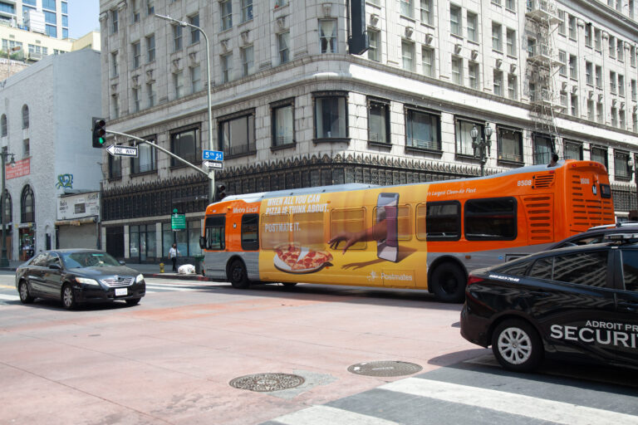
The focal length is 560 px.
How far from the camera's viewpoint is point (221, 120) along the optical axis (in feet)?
108

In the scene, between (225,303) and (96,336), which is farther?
(225,303)

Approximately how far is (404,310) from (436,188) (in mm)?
3574

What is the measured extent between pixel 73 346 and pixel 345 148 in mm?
19413

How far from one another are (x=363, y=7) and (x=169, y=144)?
16.0 m

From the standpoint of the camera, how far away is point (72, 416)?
547 centimetres

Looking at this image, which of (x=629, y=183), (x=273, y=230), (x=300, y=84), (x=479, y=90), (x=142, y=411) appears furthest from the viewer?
(x=629, y=183)

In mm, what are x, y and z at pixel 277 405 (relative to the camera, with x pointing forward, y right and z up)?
(5715, -428, -1968)

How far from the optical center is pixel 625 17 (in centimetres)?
4738

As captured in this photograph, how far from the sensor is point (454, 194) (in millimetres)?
14414

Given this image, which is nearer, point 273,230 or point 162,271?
point 273,230

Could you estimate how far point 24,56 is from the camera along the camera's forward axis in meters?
77.2

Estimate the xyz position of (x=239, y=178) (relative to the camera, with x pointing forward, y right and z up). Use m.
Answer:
(31.45, -4.45, 1.93)

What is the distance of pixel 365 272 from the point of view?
16062mm

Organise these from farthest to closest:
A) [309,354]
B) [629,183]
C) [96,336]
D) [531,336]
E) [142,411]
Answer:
[629,183], [96,336], [309,354], [531,336], [142,411]

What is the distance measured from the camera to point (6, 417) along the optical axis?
5.52 meters

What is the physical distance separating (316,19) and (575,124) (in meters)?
23.9

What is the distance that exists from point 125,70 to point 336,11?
777 inches

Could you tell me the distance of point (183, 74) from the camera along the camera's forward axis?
35812 millimetres

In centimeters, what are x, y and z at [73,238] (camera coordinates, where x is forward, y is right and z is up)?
(4684, -2051, -219)

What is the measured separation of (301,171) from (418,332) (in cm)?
1862

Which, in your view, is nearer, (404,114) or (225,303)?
(225,303)

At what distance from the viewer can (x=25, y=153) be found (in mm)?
51719
